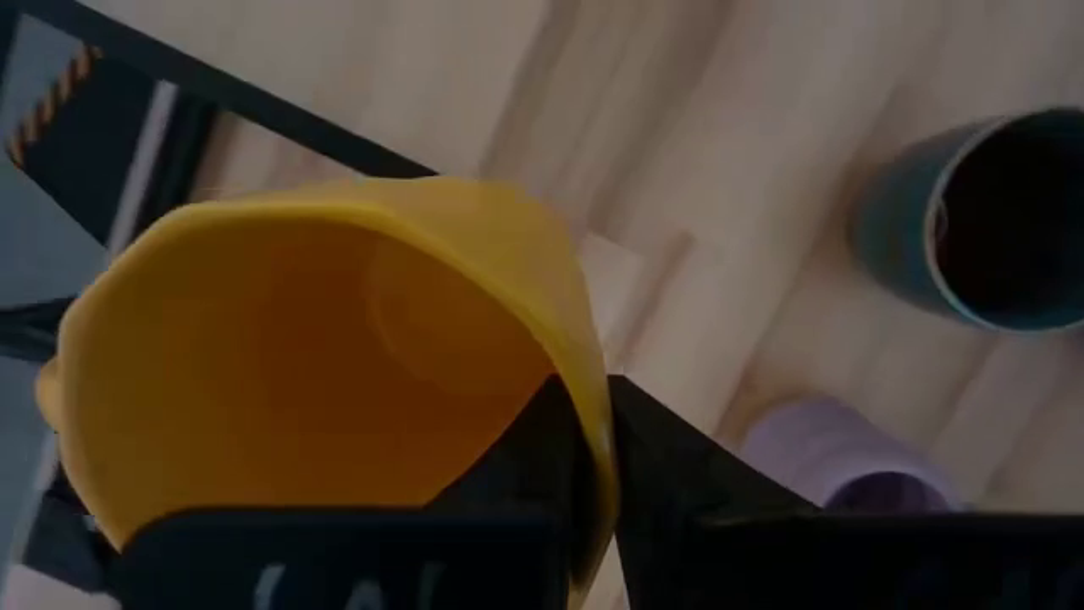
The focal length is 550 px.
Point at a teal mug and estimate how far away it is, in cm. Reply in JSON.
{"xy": [969, 212], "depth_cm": 32.2}
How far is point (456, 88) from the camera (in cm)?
20.7
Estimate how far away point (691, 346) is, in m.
0.367
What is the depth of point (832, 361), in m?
0.363
